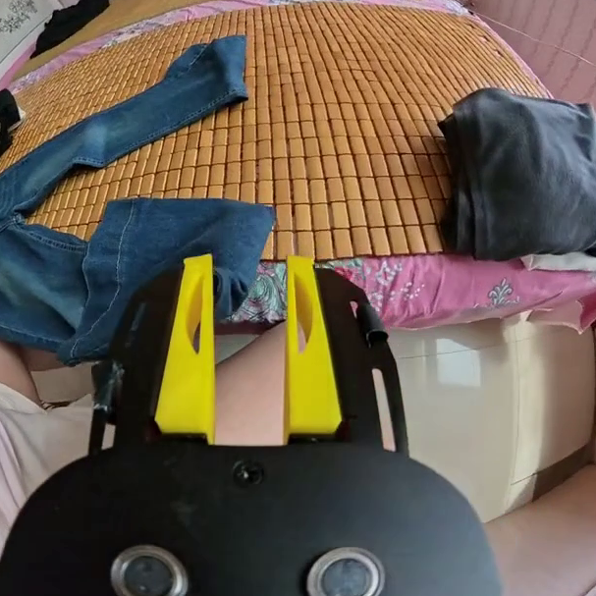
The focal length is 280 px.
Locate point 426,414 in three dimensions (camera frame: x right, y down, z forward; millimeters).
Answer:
(389, 351, 757)

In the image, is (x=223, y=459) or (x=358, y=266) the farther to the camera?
(x=358, y=266)

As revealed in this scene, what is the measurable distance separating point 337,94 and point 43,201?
59.3cm

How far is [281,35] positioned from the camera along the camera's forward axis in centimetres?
45.8

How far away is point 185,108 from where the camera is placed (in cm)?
37.8

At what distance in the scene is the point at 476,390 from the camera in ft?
2.518

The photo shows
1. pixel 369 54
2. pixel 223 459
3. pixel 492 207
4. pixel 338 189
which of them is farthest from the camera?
pixel 369 54

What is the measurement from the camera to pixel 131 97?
0.416m

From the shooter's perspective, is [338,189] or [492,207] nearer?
[492,207]

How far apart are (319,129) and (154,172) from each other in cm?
27.1

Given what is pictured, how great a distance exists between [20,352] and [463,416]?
43.93 inches

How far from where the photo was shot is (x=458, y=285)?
0.330 meters

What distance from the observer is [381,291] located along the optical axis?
332 mm

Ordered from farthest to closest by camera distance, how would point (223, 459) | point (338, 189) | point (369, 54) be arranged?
point (369, 54) → point (338, 189) → point (223, 459)

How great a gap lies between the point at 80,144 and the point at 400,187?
57.0 cm

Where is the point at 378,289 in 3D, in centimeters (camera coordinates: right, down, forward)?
(9.8, -0.9, 33.1)

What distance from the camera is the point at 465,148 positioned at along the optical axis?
0.289 metres

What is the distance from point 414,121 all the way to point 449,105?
0.337ft

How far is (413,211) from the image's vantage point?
336mm

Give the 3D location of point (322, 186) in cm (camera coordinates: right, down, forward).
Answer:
(3.6, -14.7, 34.8)

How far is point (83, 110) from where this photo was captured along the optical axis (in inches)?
16.78

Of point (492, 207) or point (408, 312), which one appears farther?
point (408, 312)

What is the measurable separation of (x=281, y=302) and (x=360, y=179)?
19.8cm
